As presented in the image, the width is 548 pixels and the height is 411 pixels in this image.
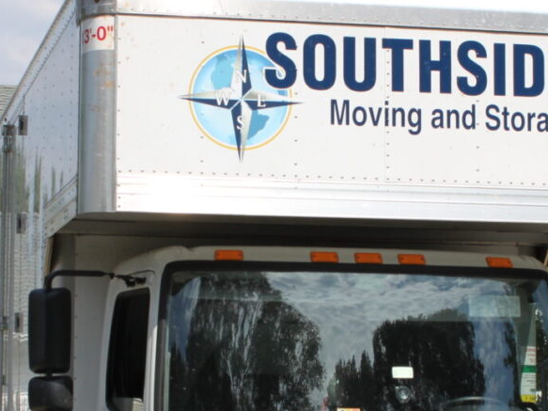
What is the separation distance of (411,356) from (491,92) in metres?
1.24

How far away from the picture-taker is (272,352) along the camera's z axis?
6.32 metres

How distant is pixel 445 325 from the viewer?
654 cm

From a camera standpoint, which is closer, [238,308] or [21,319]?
[238,308]

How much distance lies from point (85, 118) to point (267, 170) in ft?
2.63

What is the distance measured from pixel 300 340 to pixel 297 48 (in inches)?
49.6

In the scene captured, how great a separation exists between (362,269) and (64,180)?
146 cm

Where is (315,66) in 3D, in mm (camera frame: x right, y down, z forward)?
(178, -598, 6527)

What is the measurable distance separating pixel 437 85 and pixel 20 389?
3171 mm

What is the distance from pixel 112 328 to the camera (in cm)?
695

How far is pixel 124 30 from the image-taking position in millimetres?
6395

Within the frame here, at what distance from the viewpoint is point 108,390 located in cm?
693

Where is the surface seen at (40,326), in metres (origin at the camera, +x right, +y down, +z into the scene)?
(-0.99, 0.51, 6.33)

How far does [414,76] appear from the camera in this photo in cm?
663

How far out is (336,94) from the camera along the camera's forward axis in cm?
654

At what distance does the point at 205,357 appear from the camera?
6.29 meters

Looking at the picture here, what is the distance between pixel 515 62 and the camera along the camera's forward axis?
22.1 feet

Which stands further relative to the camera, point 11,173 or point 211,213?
point 11,173

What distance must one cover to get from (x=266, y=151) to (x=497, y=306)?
1263 millimetres

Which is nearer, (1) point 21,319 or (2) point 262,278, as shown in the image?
(2) point 262,278

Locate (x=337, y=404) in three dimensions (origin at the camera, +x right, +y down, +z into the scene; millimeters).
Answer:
(268, 834, 6241)
